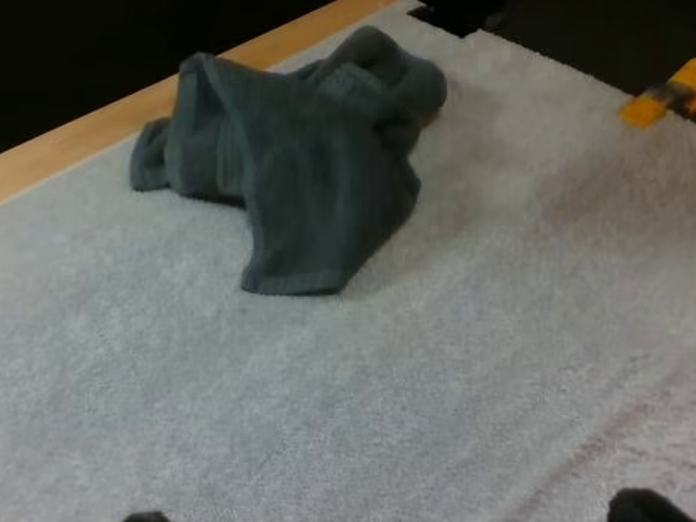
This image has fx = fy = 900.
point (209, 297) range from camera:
465 mm
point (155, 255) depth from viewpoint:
485 mm
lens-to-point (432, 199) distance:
528 mm
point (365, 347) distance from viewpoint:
443 mm
